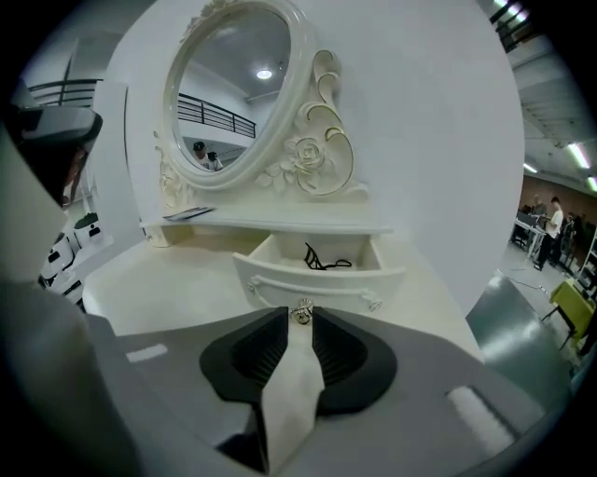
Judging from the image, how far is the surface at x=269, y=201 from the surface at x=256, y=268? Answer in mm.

roughly 227mm

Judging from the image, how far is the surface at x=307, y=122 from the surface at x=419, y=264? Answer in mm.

roughly 349mm

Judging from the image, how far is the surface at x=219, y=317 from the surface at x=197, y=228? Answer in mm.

roughly 351mm

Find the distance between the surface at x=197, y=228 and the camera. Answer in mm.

roughly 397mm

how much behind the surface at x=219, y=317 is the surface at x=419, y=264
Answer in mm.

roughly 62mm

